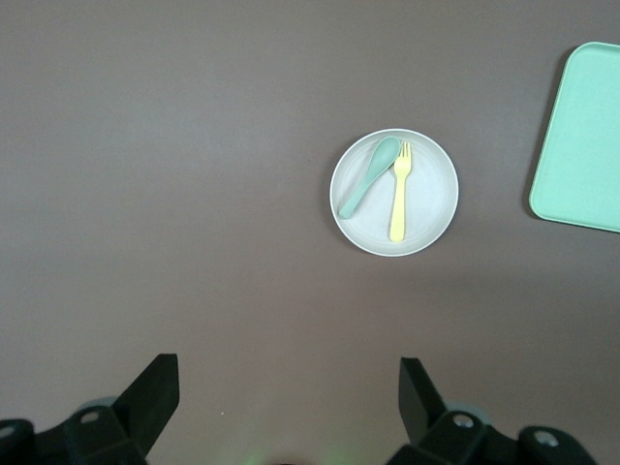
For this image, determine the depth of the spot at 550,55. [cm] Around 56 centimeters
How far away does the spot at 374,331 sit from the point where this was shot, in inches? Around 25 inches
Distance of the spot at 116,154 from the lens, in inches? Around 24 inches
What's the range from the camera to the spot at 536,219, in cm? Around 59 centimeters
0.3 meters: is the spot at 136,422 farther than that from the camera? No
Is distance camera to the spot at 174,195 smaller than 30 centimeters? No
